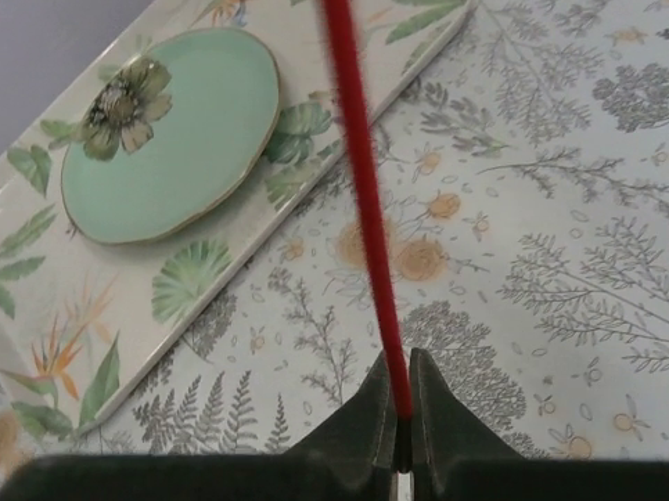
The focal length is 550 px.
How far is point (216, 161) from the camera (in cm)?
39.7
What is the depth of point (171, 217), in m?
0.382
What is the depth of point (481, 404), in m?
0.288
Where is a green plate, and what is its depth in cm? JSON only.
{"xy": [176, 129], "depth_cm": 42.9}
